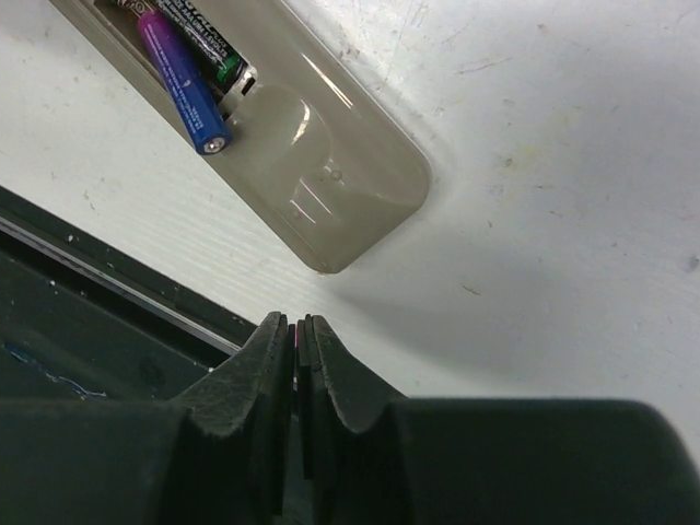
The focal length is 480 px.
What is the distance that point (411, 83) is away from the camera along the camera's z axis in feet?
0.442

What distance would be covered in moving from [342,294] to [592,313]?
0.078 meters

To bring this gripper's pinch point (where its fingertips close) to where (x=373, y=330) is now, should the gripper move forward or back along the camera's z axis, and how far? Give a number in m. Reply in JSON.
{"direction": "forward", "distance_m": 0.025}

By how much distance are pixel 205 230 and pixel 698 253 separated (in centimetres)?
15.3

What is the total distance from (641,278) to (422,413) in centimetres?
13.3

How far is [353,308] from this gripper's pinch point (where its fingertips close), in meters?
0.030

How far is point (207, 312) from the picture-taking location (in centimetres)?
19.5

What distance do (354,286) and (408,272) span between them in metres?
0.020

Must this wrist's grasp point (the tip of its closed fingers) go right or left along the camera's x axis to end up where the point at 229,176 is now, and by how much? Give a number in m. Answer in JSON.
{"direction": "left", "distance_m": 0.019}

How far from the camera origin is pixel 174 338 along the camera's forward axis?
209mm

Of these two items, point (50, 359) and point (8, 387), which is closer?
point (50, 359)

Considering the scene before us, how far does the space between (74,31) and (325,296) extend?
4.99 inches

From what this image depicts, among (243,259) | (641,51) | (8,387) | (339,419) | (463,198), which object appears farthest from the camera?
(8,387)

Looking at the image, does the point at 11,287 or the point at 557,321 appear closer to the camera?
the point at 557,321

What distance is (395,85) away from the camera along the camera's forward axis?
5.35 inches

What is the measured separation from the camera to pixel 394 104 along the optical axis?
13.8 centimetres

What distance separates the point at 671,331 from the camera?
14.7 cm

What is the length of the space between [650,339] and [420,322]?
67mm

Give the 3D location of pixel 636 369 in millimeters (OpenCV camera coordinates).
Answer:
(88, 33, 154)

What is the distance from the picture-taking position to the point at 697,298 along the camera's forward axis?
0.141m

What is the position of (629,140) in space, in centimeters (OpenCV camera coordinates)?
(7.1, -3.1, 12.8)

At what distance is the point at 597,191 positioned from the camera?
135mm

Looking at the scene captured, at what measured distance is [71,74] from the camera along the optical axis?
0.161 metres

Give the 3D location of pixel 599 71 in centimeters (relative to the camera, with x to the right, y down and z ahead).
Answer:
(6.2, -4.7, 12.3)

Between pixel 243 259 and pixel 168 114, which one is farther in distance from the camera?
pixel 243 259

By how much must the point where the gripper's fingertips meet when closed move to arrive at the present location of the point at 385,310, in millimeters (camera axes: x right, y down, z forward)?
(30, -1, 20)

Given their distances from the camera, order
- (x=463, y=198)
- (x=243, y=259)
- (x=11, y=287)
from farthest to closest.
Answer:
(x=11, y=287)
(x=243, y=259)
(x=463, y=198)
